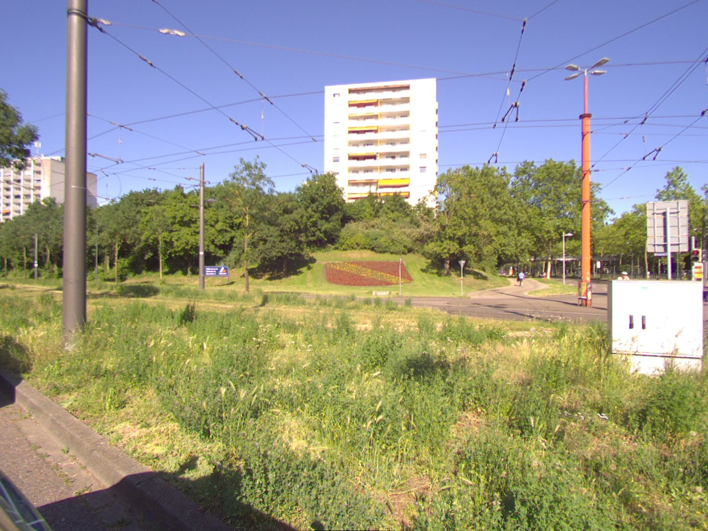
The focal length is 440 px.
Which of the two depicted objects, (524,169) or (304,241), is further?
(524,169)

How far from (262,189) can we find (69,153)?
18.1 meters

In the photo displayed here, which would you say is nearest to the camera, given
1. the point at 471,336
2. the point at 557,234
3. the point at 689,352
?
the point at 689,352

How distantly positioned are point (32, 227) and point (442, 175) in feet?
155

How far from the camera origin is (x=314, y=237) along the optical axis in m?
53.1

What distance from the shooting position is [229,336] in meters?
8.04

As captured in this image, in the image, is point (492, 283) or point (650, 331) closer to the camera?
point (650, 331)

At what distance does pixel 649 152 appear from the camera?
47.3 ft

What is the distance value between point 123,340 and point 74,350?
76 cm

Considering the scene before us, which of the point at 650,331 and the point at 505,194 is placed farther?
the point at 505,194

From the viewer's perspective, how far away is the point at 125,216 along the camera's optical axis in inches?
1466

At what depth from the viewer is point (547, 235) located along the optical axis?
6803 centimetres

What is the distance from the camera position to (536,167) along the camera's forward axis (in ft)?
241

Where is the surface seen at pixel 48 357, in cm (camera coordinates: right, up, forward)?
(-453, -132, 650)

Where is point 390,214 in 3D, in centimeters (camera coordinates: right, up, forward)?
(500, 677, 5997)

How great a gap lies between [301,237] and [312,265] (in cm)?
640

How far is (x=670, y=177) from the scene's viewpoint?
54780 mm

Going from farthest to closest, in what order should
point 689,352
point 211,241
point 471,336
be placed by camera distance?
point 211,241
point 471,336
point 689,352

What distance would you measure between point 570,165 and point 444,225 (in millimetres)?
40129

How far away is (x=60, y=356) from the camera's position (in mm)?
6649

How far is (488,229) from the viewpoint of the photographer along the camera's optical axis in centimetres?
4463

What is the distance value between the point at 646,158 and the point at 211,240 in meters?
47.1

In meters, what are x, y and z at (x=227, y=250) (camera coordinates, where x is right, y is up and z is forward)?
(-18.06, 2.08, 62.63)
